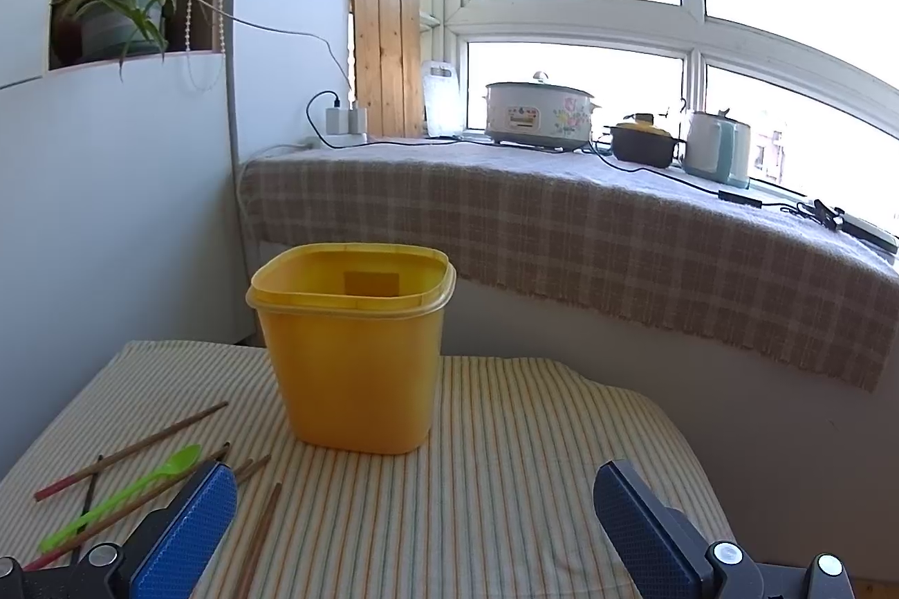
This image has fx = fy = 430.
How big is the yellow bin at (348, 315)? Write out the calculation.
Actual size ≈ 16.9 cm
Edge pixels: (330, 447), (356, 243)
Size in the image = √((356 - 330)² + (447 - 243)²) = 206 px
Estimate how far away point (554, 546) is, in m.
0.248
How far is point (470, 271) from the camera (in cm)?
48.1
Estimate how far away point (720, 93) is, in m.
0.734
